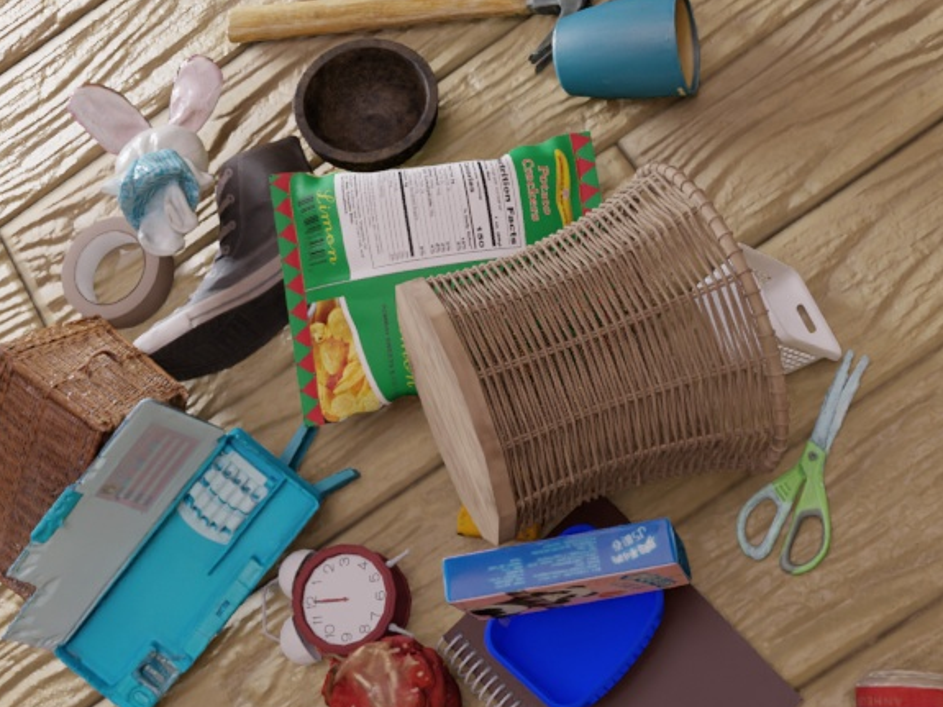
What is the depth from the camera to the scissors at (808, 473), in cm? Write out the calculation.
Opposite edges: (870, 360), (743, 552)
Actual span parallel to the image plane ≈ 16.8 cm
Span in pixels = √((870 - 743)² + (552 - 360)²) = 230 px
Focal length ≈ 1500 px
Distance = focal length × actual span / span in pixels = 1500 × 16.8 / 230 = 109.6 cm
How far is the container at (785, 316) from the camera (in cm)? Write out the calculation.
Opposite edges: (748, 246), (791, 373)
Actual span parallel to the image plane ≈ 9.7 cm
Span in pixels = √((791 - 748)² + (373 - 246)²) = 134 px
Distance = focal length × actual span / span in pixels = 1500 × 9.7 / 134 = 108.6 cm
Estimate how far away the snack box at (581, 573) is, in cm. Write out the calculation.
Opposite edges: (443, 590), (683, 549)
Actual span parallel to the image plane ≈ 16.2 cm
Span in pixels = √((683 - 443)² + (590 - 549)²) = 243 px
Distance = focal length × actual span / span in pixels = 1500 × 16.2 / 243 = 100.0 cm
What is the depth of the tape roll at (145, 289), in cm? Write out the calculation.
Opposite edges: (73, 238), (161, 307)
Actual span parallel to the image plane ≈ 9.7 cm
Span in pixels = √((161 - 73)² + (307 - 238)²) = 112 px
Distance = focal length × actual span / span in pixels = 1500 × 9.7 / 112 = 129.9 cm
